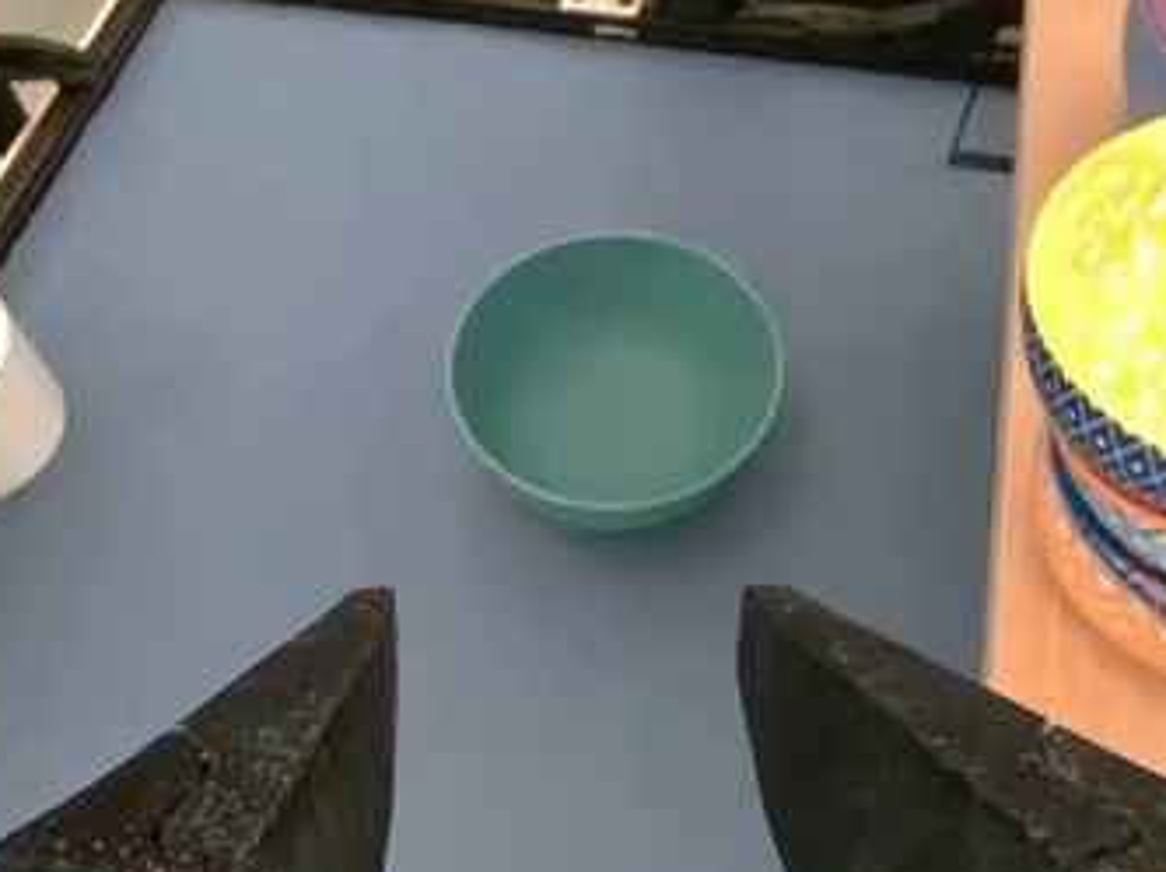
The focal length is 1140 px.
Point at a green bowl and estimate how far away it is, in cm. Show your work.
Position in the image: (614, 355)
Opposite edges: (509, 483), (724, 267)
Apparent size = sqrt((724 - 509)^2 + (483 - 267)^2) = 305 px
Real size: about 14.5 cm
Distance = focal length * real size / apparent size = 1140 * 14.5 / 305 = 54.2 cm
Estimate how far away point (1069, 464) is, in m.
0.292
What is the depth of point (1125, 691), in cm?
33.5
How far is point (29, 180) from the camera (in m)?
0.690
